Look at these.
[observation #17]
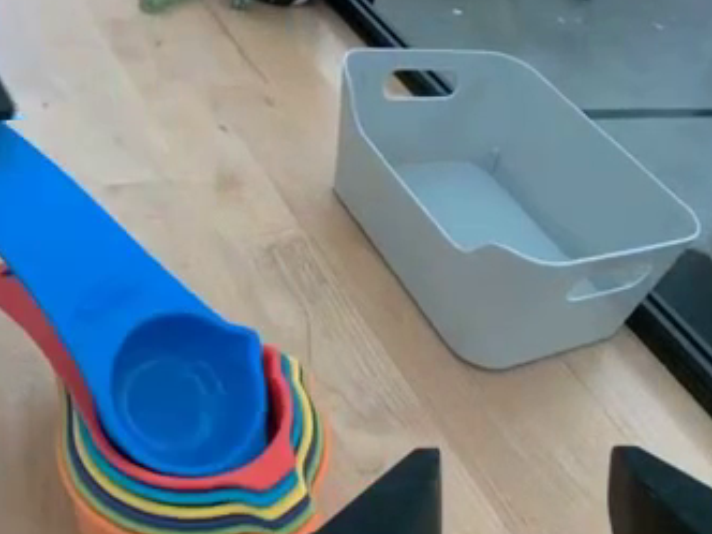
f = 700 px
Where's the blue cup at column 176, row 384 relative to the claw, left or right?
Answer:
left
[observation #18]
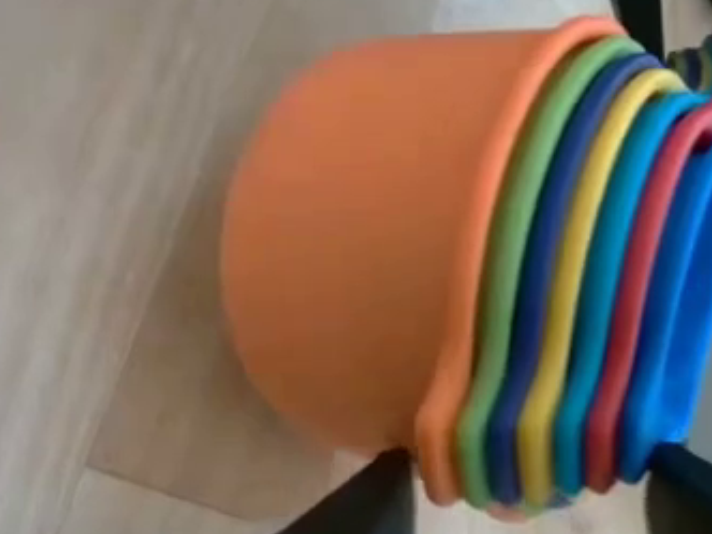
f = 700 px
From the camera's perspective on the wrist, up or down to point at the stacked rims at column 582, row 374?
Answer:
up
